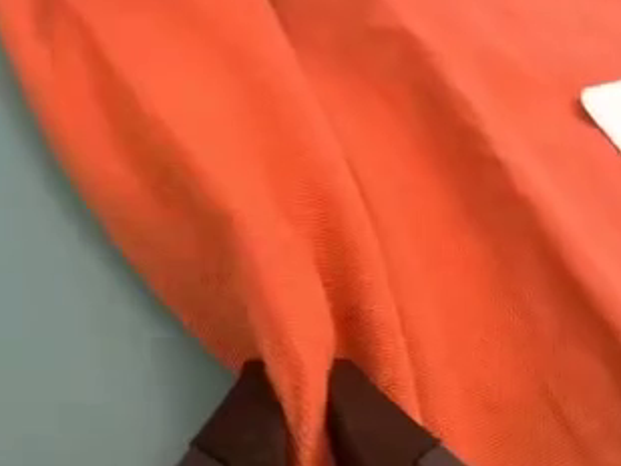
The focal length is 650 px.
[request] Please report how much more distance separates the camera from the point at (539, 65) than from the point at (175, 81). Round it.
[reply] 4cm
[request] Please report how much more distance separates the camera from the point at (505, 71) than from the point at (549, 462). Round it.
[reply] 5cm
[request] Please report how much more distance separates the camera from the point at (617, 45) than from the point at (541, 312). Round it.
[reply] 5cm
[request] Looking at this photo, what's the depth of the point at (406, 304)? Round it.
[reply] 13cm
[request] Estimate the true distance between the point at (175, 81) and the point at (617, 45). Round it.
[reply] 12cm
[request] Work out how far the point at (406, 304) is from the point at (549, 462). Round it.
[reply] 4cm
